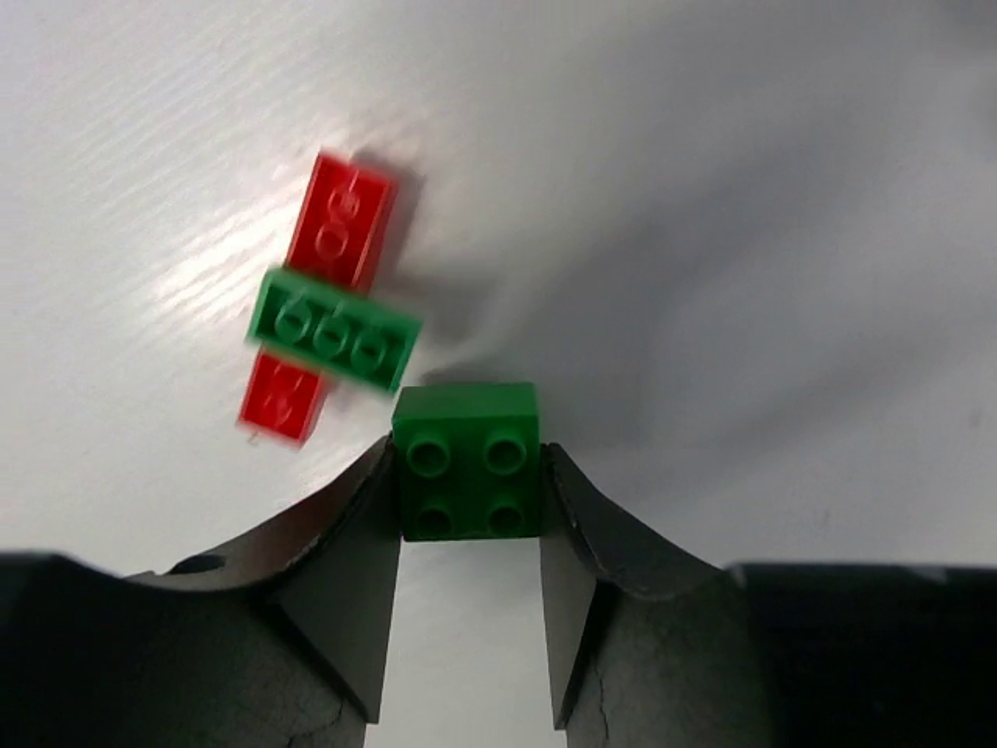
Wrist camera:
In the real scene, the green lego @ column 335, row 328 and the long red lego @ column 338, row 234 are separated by 20 millimeters, point to point.
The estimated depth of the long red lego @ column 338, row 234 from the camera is 125 millimeters.
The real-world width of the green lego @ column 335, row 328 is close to 17 millimeters.
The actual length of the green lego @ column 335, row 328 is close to 31 millimeters.
